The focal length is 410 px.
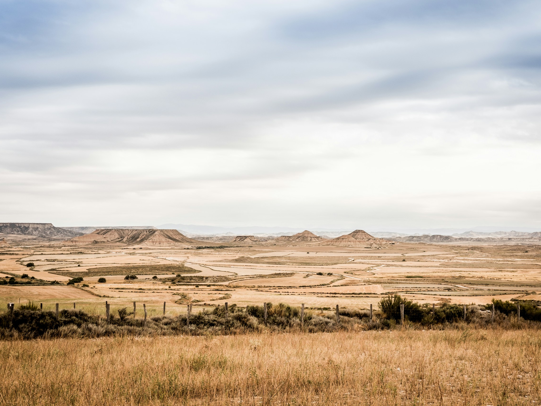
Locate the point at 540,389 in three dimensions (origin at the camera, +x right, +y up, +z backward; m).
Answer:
(5.14, -3.56, -7.84)

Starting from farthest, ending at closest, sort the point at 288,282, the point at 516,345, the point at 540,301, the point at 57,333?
1. the point at 288,282
2. the point at 540,301
3. the point at 57,333
4. the point at 516,345

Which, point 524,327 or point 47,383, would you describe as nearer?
point 47,383

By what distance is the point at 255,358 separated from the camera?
33.5 feet

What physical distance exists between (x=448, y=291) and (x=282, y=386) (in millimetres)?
48125

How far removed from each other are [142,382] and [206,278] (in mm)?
63549

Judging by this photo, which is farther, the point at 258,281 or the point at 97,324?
the point at 258,281

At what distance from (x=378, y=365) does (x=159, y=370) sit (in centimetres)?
501

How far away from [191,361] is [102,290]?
4388 centimetres

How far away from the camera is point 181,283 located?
6051 centimetres

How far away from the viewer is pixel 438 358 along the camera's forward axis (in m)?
10.5

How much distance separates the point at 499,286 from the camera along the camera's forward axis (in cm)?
5728

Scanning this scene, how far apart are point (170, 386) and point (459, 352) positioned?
26.0ft

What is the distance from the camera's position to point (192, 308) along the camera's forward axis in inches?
1248

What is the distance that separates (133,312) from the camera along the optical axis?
22049 mm

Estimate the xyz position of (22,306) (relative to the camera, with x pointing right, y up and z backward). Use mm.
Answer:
(-11839, -4942, -19542)

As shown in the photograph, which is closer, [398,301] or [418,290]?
[398,301]

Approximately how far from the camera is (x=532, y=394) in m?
7.70

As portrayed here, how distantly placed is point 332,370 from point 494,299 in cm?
2349

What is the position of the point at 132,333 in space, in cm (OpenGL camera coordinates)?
(-545, -517, -1622)

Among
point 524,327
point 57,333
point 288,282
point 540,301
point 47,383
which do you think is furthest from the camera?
point 288,282

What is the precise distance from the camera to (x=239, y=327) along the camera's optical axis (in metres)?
17.8

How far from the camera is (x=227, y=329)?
58.4 ft
